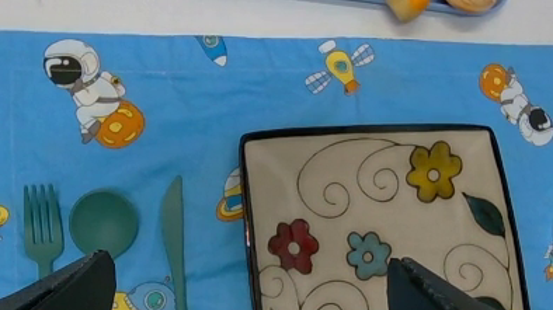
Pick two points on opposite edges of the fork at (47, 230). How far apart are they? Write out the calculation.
Real size: about 2.4 cm
Opposite edges: (24, 230), (63, 230)
Size in the image = 63 - 24 = 39 px
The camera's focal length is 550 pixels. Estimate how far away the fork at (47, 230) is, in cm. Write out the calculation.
Depth = focal length * real size / size in the image = 550 * 2.4 / 39 = 33.8 cm
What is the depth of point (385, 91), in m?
0.43
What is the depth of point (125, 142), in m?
0.37
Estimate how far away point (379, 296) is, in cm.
39.2
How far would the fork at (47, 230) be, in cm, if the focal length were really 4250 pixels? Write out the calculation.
Depth = focal length * real size / size in the image = 4250 * 2.4 / 39 = 261.5 cm
